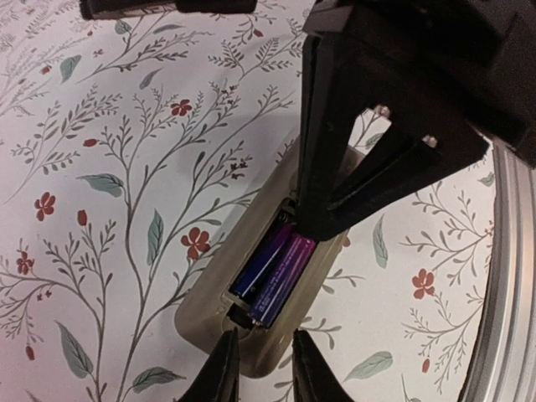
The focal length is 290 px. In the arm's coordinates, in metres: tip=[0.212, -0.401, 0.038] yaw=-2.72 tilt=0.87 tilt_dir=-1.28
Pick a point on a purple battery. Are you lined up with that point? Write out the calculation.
Purple battery: pixel (270, 301)
Going straight down, the gripper lands at: (261, 338)
Gap right in the image: about 0.002 m
Gap up in the image: about 0.015 m
Image right, in the arm's axes = (cos(yaw), sin(yaw)) = (cos(-2.72), sin(-2.72)) = (-0.912, -0.409)
Image up, in the arm's axes = (-sin(yaw), cos(yaw)) = (0.409, -0.912)
Move = gap right * image right + gap up * image up = 0.002 * (-0.912, -0.409) + 0.015 * (0.409, -0.912) = (0.004, -0.014) m
Target = tip + move = (0.212, -0.401) + (0.004, -0.014) = (0.216, -0.415) m
Length of the move = sqrt(0.004^2 + (-0.014)^2) = 0.015 m
Lined up (within 0.02 m)? 0.015 < 0.02, so yes
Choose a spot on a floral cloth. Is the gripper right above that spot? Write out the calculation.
Floral cloth: pixel (147, 126)
Going straight down, the gripper lands at: (261, 338)
Gap right in the image: about -0.068 m
Gap up in the image: about 0.116 m
Image right, in the arm's axes = (cos(yaw), sin(yaw)) = (cos(-2.72), sin(-2.72)) = (-0.912, -0.409)
Image up, in the arm's axes = (-sin(yaw), cos(yaw)) = (0.409, -0.912)
Move = gap right * image right + gap up * image up = -0.068 * (-0.912, -0.409) + 0.116 * (0.409, -0.912) = (0.109, -0.078) m
Target = tip + move = (0.212, -0.401) + (0.109, -0.078) = (0.321, -0.479) m
Length of the move = sqrt(0.109^2 + (-0.078)^2) = 0.134 m
Lined up (within 0.02 m)? 0.134 >= 0.02, so no
